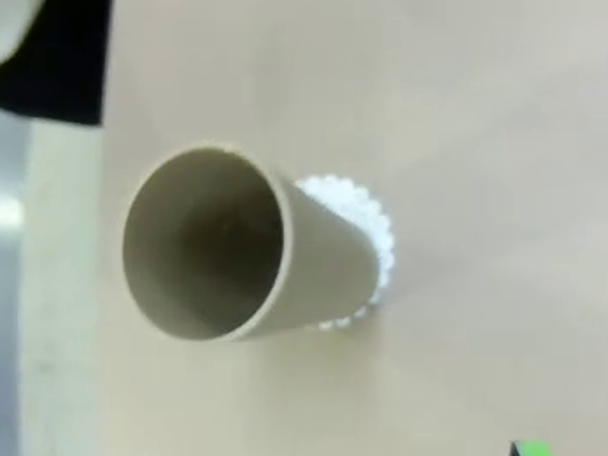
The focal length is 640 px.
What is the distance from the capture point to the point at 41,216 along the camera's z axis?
168.5 cm

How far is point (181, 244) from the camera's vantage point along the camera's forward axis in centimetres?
31.5

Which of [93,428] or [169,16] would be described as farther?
[93,428]

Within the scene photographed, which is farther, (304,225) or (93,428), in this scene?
(93,428)

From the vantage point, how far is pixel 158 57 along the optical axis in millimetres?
488

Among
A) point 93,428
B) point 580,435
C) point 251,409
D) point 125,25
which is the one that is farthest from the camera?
point 93,428

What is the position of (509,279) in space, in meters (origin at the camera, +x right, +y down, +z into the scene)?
(0.121, 0.030, 0.365)

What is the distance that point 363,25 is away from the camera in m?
0.424

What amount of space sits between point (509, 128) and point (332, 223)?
147mm

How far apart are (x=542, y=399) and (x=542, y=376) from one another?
0.014 m

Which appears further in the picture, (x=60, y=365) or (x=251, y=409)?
(x=60, y=365)

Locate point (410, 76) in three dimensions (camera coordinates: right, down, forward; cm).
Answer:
(7.0, -9.9, 40.6)

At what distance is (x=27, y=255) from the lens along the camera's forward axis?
5.543 ft

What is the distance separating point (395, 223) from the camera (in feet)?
1.303

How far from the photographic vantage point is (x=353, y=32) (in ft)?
1.399

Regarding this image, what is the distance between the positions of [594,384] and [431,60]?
226mm

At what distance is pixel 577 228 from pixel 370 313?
0.137m

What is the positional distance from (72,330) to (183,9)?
1.299 metres

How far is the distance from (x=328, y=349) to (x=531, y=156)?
17.5 cm

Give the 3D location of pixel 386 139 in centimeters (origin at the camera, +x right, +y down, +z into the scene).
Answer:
(5.3, -5.7, 40.7)

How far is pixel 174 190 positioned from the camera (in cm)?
29.5

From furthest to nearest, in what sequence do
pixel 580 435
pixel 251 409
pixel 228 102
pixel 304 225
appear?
1. pixel 228 102
2. pixel 251 409
3. pixel 580 435
4. pixel 304 225

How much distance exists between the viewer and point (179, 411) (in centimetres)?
43.9
